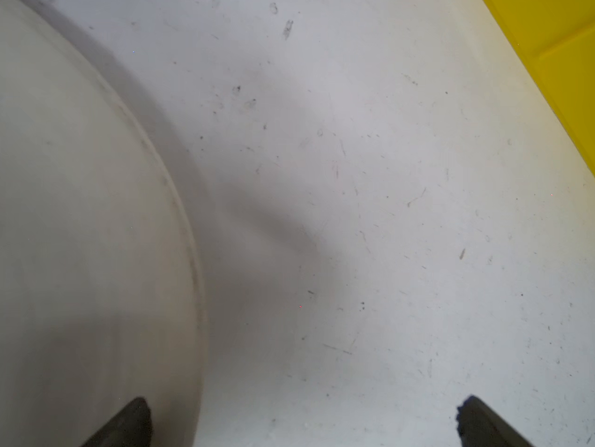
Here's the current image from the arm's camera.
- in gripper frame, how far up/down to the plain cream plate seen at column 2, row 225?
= up: 1.8 in
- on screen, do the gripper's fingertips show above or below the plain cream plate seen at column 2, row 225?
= below
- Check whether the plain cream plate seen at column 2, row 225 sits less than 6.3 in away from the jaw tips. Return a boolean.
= true
